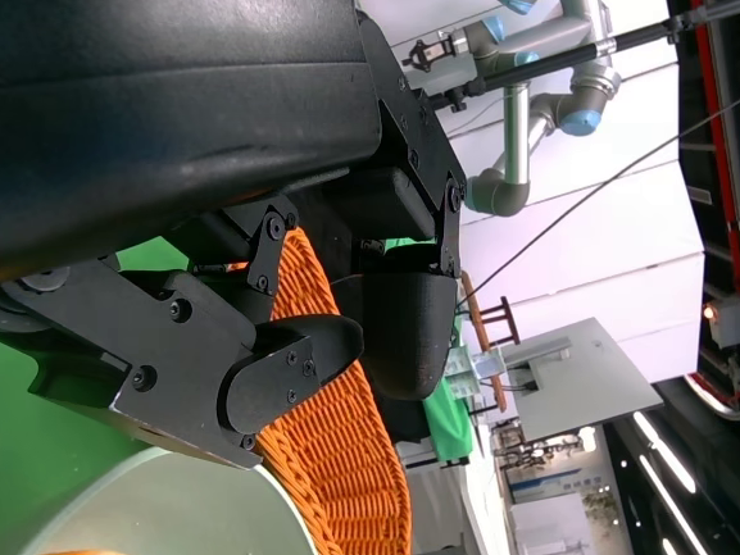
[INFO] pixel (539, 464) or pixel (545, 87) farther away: Pixel (539, 464)
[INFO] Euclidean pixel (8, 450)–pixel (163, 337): 7.6 in
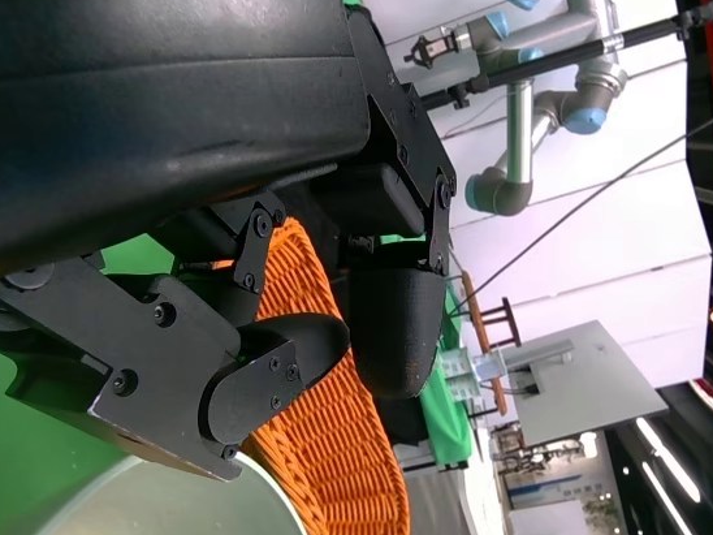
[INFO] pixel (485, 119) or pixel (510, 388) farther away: Pixel (485, 119)
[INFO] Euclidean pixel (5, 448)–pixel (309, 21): 8.9 in
